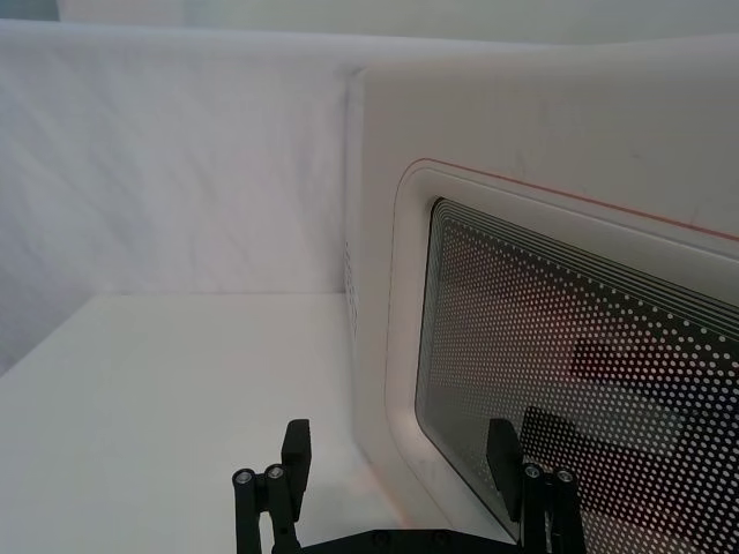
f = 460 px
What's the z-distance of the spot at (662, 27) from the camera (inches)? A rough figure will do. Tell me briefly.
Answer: Looks like 25 in.
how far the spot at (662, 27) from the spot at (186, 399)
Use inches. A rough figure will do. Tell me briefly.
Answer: roughly 30 in
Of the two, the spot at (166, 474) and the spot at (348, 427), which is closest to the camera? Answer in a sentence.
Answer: The spot at (166, 474) is in front.
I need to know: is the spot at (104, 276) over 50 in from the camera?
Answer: no
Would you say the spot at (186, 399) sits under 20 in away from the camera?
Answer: yes
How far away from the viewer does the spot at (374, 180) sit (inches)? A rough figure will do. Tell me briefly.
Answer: Close to 9 in.
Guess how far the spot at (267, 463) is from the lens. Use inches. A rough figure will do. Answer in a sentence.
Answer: I'd estimate 12 in.
